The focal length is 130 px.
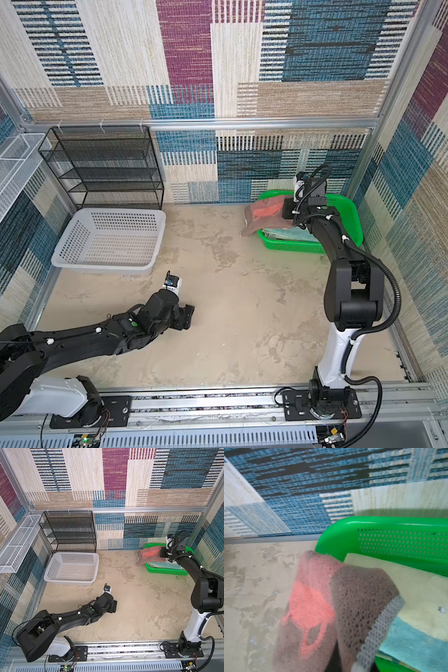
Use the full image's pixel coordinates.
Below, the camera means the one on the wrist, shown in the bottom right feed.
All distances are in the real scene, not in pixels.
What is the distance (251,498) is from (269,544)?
12.9 centimetres

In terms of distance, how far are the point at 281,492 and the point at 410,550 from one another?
30.4 centimetres

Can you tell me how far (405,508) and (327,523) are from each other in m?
0.20

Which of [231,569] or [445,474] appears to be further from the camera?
[231,569]

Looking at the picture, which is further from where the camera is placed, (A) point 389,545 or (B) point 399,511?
(B) point 399,511

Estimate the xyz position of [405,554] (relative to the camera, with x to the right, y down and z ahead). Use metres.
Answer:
(0.150, -0.010, 0.252)

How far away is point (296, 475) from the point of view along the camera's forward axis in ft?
0.83

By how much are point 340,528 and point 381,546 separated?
9.4 centimetres

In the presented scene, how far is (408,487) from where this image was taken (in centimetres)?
23.0

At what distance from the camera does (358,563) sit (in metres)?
0.24

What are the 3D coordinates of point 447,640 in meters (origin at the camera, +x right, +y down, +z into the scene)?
(0.159, 0.107, 0.162)

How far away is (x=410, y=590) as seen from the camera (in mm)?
197

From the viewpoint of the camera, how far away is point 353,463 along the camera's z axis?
21.6 cm

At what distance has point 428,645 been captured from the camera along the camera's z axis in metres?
0.17

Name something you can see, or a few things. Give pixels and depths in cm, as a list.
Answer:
- teal towel (445, 634): 16.5 cm

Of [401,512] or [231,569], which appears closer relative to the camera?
[401,512]

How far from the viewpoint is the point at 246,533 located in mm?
464

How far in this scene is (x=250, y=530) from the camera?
447 millimetres
